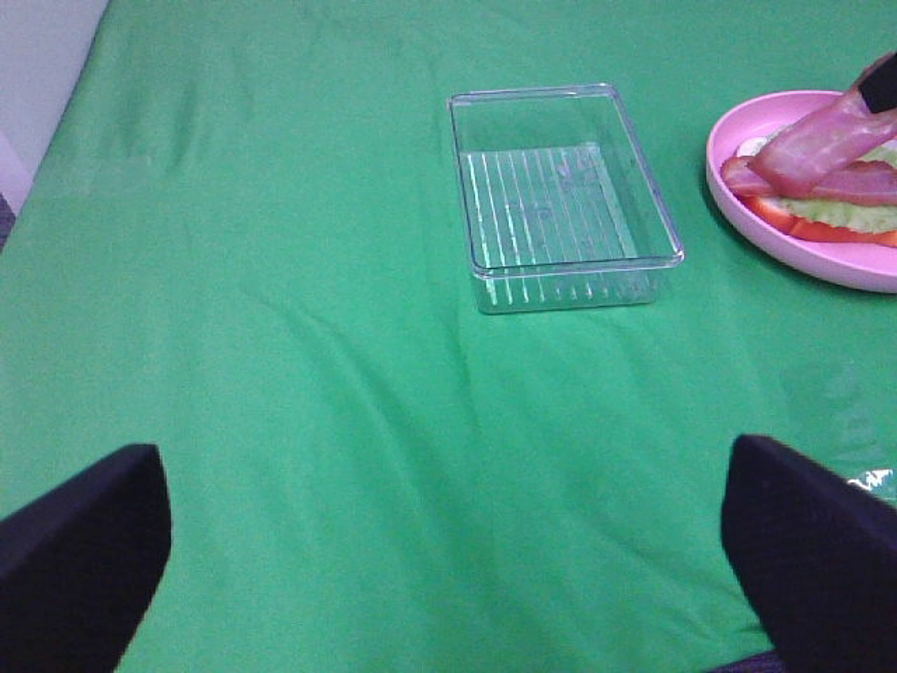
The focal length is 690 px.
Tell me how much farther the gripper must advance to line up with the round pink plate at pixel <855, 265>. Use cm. I'd say 32.2 cm.
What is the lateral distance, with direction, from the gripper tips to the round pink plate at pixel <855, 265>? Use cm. Estimate: 26.7 cm right.
